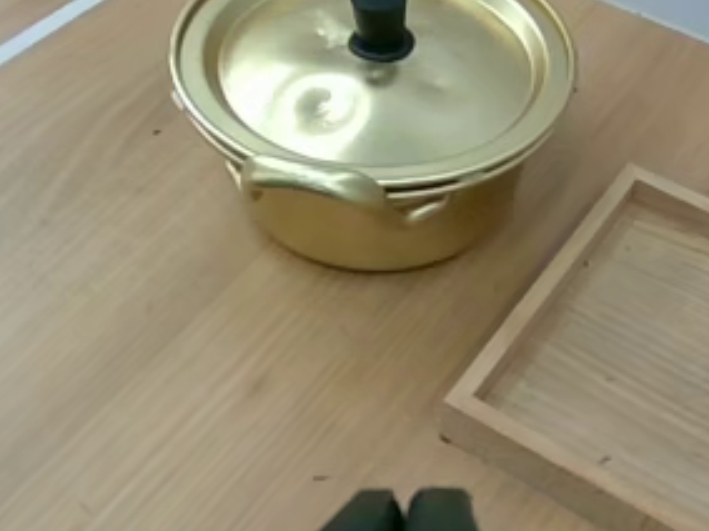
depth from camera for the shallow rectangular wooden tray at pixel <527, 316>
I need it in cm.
38.1 centimetres
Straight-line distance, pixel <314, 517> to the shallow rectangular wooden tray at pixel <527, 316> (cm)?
11.1 centimetres
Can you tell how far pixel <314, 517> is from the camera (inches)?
14.0 inches
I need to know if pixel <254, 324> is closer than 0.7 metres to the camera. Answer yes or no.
yes
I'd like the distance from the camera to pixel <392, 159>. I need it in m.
0.374 metres
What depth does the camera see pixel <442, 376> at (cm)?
39.4 centimetres
